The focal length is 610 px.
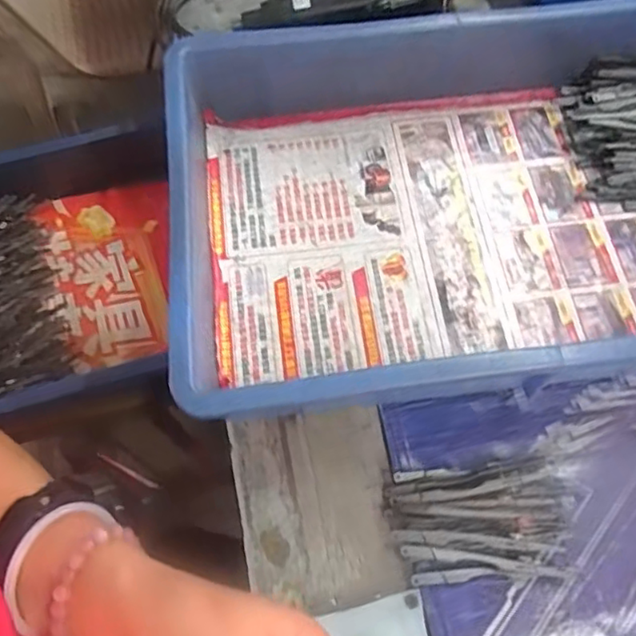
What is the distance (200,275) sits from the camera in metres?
0.409

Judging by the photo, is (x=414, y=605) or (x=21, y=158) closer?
(x=414, y=605)

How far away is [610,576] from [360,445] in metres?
0.168

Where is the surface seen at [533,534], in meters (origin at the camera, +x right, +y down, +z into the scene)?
(0.129, 0.130, 0.366)

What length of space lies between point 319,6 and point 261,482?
41.0 centimetres

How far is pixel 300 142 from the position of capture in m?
0.507

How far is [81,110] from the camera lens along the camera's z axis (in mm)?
964

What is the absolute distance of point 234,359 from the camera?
1.393 ft

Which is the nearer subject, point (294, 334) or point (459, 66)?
point (294, 334)

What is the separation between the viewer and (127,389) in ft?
1.858

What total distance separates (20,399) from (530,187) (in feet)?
1.524

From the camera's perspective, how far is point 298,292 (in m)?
0.447

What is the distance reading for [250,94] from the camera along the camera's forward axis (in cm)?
49.1

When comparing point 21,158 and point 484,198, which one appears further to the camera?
point 21,158

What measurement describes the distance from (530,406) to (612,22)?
30.9cm

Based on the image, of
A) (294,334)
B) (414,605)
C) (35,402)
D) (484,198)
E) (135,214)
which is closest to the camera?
(414,605)

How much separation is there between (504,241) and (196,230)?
229mm

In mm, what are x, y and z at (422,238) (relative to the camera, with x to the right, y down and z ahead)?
(78, -60, 465)

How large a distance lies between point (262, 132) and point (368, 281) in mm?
164

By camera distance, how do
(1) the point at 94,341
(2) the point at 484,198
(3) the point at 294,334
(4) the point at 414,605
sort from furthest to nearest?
(1) the point at 94,341, (2) the point at 484,198, (3) the point at 294,334, (4) the point at 414,605

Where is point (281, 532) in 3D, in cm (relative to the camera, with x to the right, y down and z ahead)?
(-2.3, 13.4, 38.0)

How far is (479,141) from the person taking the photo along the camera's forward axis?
0.504 metres

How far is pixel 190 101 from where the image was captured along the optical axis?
0.463 meters
